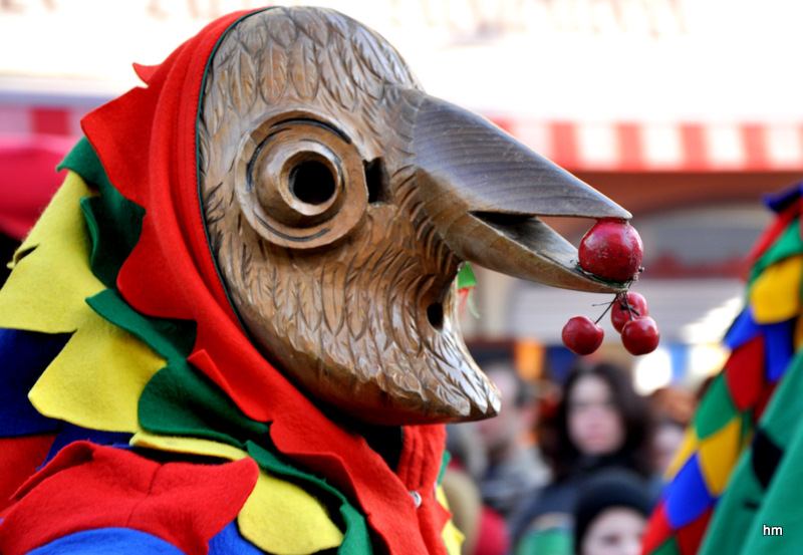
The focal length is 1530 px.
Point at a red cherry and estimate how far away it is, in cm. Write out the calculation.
Location: (611, 250)
Endpoints: (580, 243), (642, 257)
Apparent size = sqrt((642 - 580)^2 + (257 - 243)^2) = 64 px
Real size: about 3.8 cm
Distance from the camera = focal length * real size / apparent size = 1530 * 3.8 / 64 = 90.8 cm
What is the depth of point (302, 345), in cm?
96.5
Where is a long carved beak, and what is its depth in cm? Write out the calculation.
Location: (501, 197)
Endpoints: (405, 92), (617, 291)
Apparent size = sqrt((617 - 405)^2 + (291 - 92)^2) = 291 px
Real size: about 18.3 cm
Distance from the camera = focal length * real size / apparent size = 1530 * 18.3 / 291 = 96.2 cm
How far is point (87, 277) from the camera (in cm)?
102.7
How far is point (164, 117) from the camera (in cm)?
102.6
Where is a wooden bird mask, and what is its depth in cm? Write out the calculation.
Location: (366, 216)
Endpoints: (237, 26), (496, 411)
Apparent size = sqrt((496 - 237)^2 + (411 - 26)^2) = 464 px
Real size: about 29.7 cm
Distance from the camera = focal length * real size / apparent size = 1530 * 29.7 / 464 = 97.9 cm
